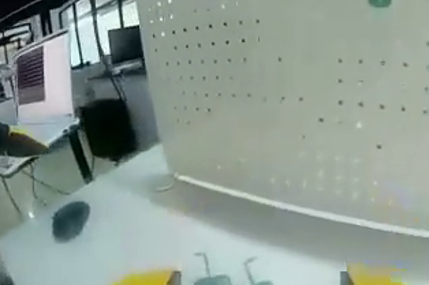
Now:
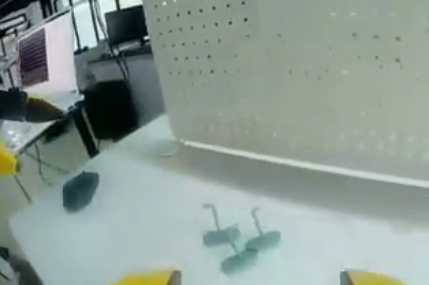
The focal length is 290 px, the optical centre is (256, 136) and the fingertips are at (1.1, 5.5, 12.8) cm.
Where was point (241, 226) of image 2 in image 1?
[232, 276]
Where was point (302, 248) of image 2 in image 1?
out of view
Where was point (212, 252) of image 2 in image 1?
out of view
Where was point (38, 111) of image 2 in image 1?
[20, 146]
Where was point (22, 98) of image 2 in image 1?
[3, 134]
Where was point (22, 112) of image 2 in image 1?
[3, 147]
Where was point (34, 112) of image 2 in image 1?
[16, 147]
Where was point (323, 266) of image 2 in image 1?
out of view
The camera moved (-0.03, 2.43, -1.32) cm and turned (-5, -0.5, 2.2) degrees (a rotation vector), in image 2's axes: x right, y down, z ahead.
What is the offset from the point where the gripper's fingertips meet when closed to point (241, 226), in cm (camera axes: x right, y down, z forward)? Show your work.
Same point in image 1: (232, 276)
Lens distortion: too large to triangulate
Depth by eye ≈ 35.4 cm
Right of the camera ≈ -1.9 cm
Down from the camera ≈ 11.4 cm
From the fingertips = (right, down, depth) − fingertips = (-1.9, 11.4, 35.4) − (1.1, 5.5, 12.8) = (-3.0, 5.9, 22.6) cm
Would the fingertips close on that exact spot? no
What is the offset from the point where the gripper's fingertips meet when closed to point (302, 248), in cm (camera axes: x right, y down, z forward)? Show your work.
Same point in image 1: out of view, so can't triangulate
Depth by eye ≈ 30.7 cm
Right of the camera ≈ 5.2 cm
Down from the camera ≈ 12.7 cm
From the fingertips = (right, down, depth) − fingertips = (5.2, 12.7, 30.7) − (1.1, 5.5, 12.8) = (4.1, 7.2, 17.9) cm
Would the fingertips close on that exact spot? no
